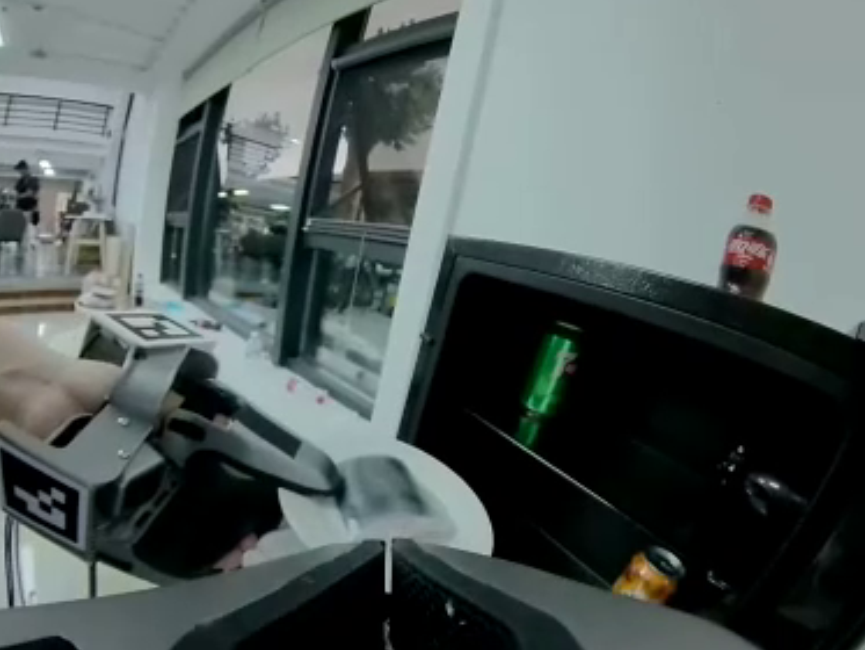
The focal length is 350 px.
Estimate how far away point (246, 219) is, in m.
2.170
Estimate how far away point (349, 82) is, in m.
1.302
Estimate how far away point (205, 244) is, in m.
2.682
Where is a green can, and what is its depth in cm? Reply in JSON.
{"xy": [560, 349], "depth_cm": 38.3}
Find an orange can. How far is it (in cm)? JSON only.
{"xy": [652, 576], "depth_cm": 28.9}
